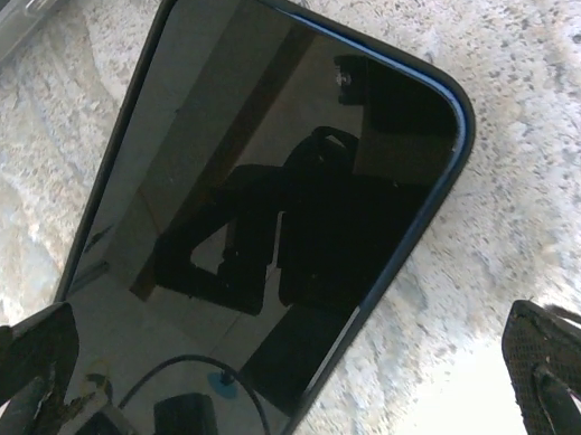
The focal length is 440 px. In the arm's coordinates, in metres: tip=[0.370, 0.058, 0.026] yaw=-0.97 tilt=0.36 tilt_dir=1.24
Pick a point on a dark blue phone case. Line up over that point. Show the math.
Dark blue phone case: pixel (279, 223)
Where the gripper would land: (300, 308)
Gap right in the picture ≈ -0.004 m
Gap up in the picture ≈ 0.021 m
Picture right, in the arm's axes = (cos(yaw), sin(yaw)) = (cos(-0.97), sin(-0.97)) = (0.565, -0.825)
Picture up, in the arm's axes = (-sin(yaw), cos(yaw)) = (0.825, 0.565)
Move = gap right × picture right + gap up × picture up = -0.004 × (0.565, -0.825) + 0.021 × (0.825, 0.565) = (0.015, 0.015) m
Goal = tip + move = (0.370, 0.058) + (0.015, 0.015) = (0.385, 0.073) m
Length of the move = √(0.015² + 0.015²) = 0.021 m
Lined up to begin with (within 0.02 m)? 0.021 ≥ 0.02, so no
